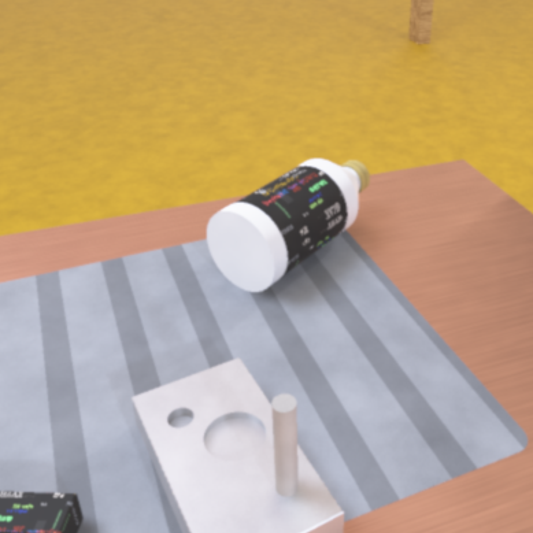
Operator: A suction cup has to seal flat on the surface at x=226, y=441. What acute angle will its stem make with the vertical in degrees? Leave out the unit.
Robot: 0
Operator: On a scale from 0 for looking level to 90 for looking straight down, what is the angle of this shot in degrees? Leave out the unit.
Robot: 34
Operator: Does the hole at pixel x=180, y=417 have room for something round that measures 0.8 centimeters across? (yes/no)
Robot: yes
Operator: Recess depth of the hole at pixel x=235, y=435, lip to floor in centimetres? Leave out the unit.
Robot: 0.5
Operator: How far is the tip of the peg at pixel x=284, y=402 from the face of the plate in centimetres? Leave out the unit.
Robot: 5.8
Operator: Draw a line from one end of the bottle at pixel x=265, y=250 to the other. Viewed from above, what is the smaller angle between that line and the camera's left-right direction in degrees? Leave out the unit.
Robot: 50
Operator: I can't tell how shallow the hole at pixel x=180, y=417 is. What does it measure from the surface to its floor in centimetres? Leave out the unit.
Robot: 0.7
